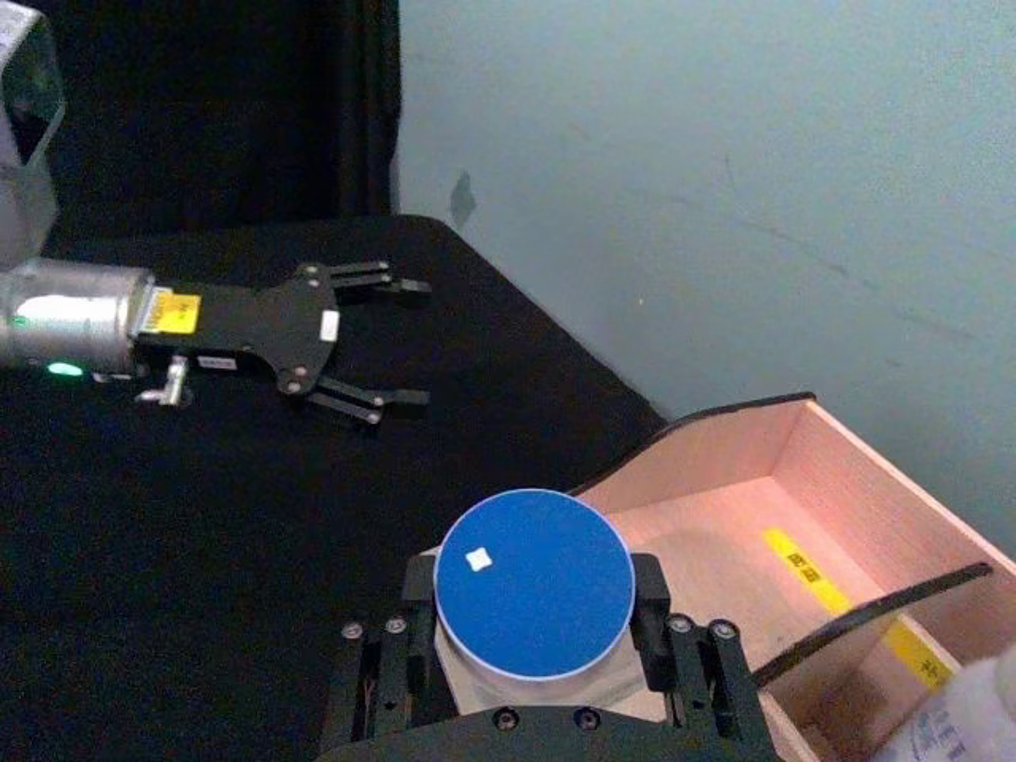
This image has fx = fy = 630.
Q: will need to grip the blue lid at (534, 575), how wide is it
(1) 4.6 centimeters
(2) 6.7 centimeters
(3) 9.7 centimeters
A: 1
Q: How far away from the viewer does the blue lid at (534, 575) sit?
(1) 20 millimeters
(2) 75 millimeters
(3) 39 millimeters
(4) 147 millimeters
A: 4
